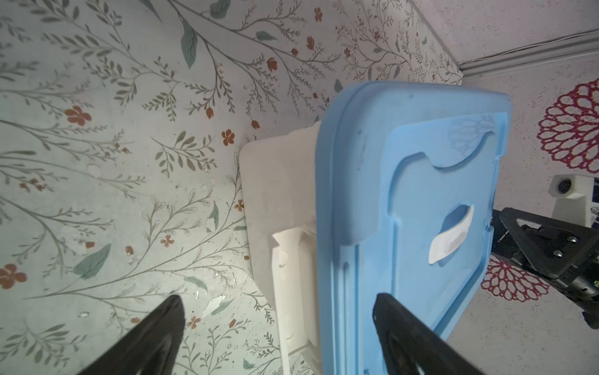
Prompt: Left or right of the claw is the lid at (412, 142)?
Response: Right

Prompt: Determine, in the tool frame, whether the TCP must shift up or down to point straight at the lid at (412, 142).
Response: Up

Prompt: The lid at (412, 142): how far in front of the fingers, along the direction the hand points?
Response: 6.2 cm

